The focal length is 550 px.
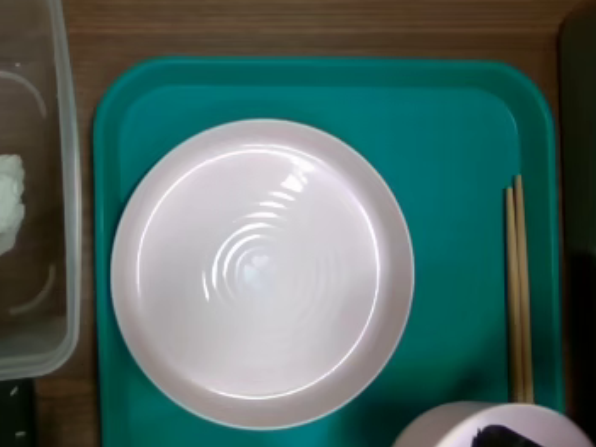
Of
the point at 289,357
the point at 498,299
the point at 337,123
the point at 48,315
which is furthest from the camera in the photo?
the point at 498,299

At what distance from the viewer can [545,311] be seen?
40.1 centimetres

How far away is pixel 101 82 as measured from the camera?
332 millimetres

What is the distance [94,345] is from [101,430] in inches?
2.03

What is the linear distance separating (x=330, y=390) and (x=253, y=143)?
161mm

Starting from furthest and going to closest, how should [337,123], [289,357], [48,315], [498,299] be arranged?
[498,299] → [337,123] → [289,357] → [48,315]

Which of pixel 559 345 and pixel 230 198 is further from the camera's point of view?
pixel 559 345

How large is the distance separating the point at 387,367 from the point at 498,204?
0.136 metres

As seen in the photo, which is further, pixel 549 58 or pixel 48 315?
pixel 549 58

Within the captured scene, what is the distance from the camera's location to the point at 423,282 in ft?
1.267

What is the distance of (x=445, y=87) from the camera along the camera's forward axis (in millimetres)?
397

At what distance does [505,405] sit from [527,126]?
0.195 metres

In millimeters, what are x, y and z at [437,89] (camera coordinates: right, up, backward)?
(91, 90, -396)

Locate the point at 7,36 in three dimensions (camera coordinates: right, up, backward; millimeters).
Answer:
(-163, 106, -293)

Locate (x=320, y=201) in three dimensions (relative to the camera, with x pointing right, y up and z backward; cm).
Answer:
(1.3, 1.4, -35.7)

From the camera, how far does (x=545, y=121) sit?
401 millimetres

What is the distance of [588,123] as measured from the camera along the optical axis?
1.340ft

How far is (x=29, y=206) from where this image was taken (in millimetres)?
313

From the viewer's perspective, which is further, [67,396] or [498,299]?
[498,299]

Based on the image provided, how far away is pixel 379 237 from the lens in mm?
362

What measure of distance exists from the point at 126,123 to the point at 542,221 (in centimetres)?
28.4

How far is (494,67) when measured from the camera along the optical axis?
15.51 inches

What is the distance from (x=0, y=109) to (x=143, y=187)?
0.101 metres
